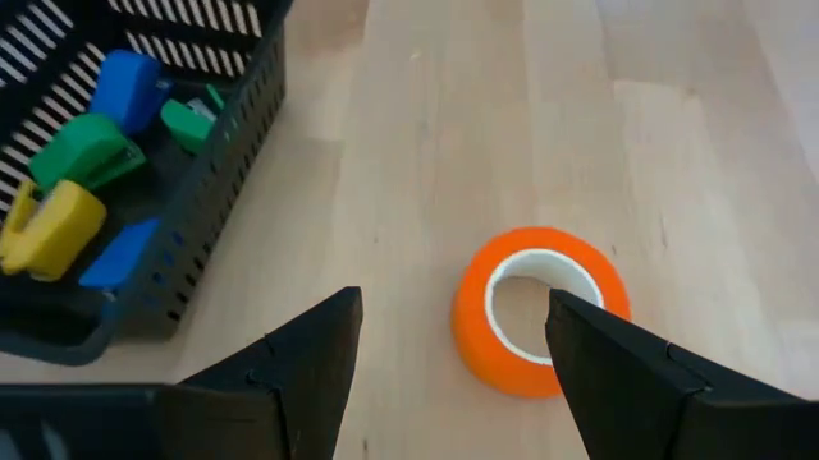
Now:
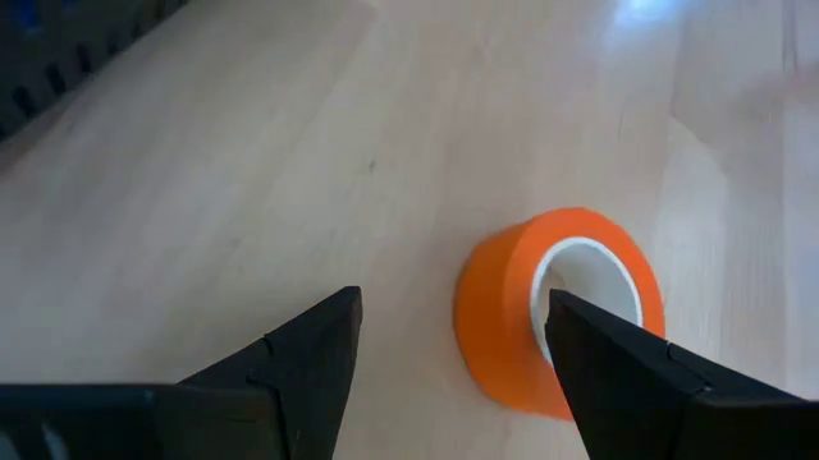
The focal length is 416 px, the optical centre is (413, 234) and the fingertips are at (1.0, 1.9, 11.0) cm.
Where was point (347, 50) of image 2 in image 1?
[335, 172]
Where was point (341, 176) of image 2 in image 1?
[358, 256]
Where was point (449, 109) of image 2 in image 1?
[417, 178]
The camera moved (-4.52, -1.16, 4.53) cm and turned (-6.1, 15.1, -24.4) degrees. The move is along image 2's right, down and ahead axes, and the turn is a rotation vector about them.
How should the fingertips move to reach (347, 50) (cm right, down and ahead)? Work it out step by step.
Match in image 1: (335, 172)
Lens distortion: small
Without the rotation = (335, 172) rotated by (6.1, -15.1, 24.4) degrees = (260, 65)
Disparity in x = 260 - 347 = -87 px
Pixels from centre = 260 - 413 = -153 px
Depth = (focal length * move right - pixels from centre * move ahead) / disparity = (416 * (-4.52) - (-153) * 4.53) / (-87) = (-1880.32 - (-693.09)) / (-87) = -1187.23 / (-87) = 13.6 cm
Right of the camera = (x - centre x) * depth / focal length = (347 - 413) * 13.6 / 416 = -2.2 cm
Down from the camera = (y - centre y) * depth / focal length = (50 - 234) * 13.6 / 416 = -6.0 cm
Offset = (right, down, depth) - fingertips = (-2.2, -6.0, 13.6) - (1.0, 1.9, 11.0) = (-3.2, -7.9, 2.6) cm
Is that point where the fingertips would close? no
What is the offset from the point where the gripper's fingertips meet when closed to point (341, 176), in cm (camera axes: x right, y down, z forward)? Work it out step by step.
Match in image 1: (358, 256)
Lens distortion: small
Without the rotation = (358, 256) rotated by (6.1, -15.1, 24.4) degrees = (248, 162)
Disparity in x = 248 - 341 = -93 px
Pixels from centre = 248 - 413 = -165 px
Depth = (focal length * move right - pixels from centre * move ahead) / disparity = (416 * (-4.52) - (-165) * 4.53) / (-93) = (-1880.32 - (-747.45)) / (-93) = -1132.87 / (-93) = 12.2 cm
Right of the camera = (x - centre x) * depth / focal length = (341 - 413) * 12.2 / 416 = -2.1 cm
Down from the camera = (y - centre y) * depth / focal length = (176 - 234) * 12.2 / 416 = -1.7 cm
Offset = (right, down, depth) - fingertips = (-2.1, -1.7, 12.2) - (1.0, 1.9, 11.0) = (-3.1, -3.6, 1.2) cm
Is that point where the fingertips would close? no
